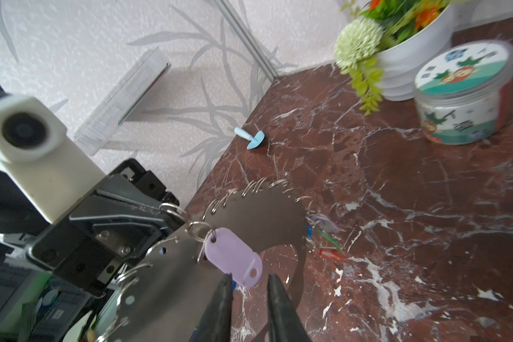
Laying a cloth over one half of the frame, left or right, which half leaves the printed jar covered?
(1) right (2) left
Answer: 1
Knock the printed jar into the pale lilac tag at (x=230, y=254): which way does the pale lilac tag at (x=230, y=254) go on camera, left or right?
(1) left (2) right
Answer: 1
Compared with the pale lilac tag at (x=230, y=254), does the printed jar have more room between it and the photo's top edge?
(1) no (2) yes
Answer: 1
